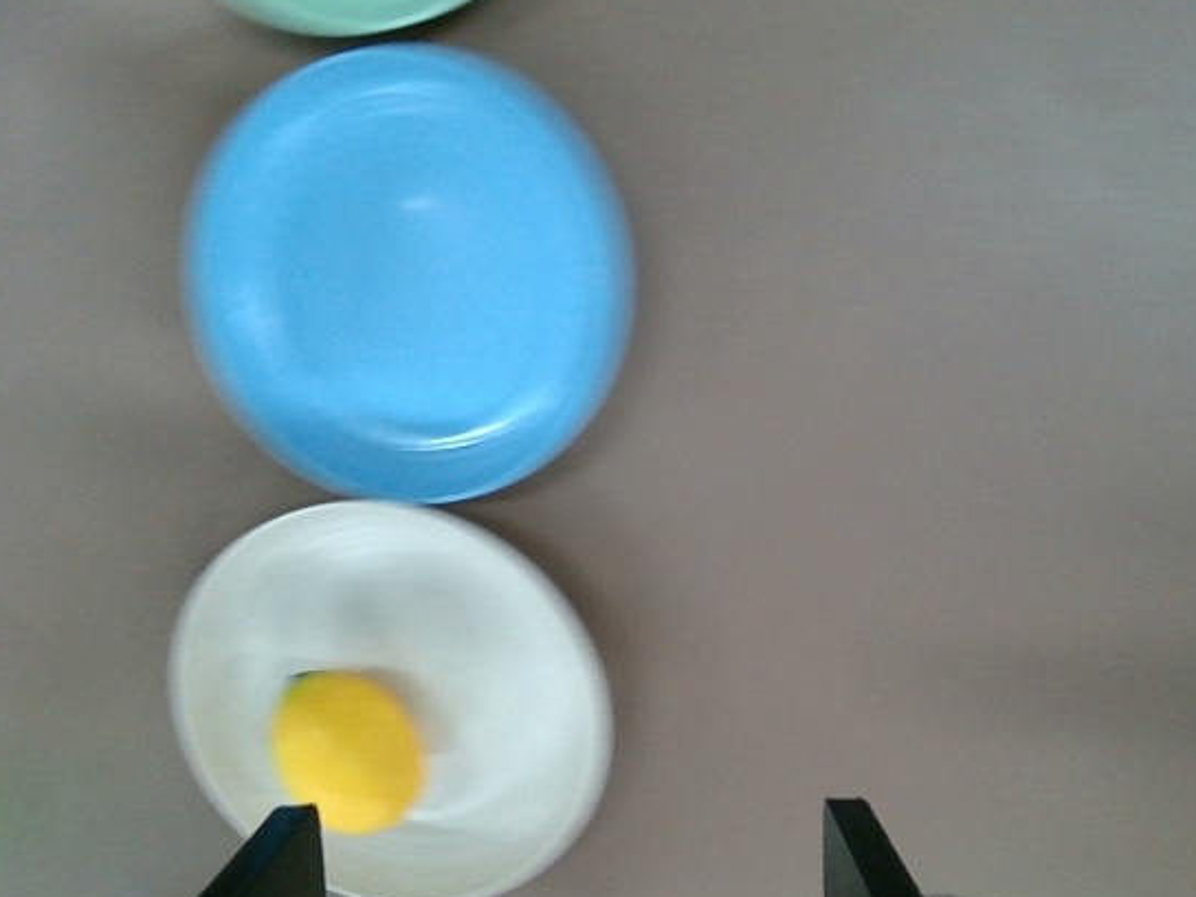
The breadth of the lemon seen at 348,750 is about 0.070 m.
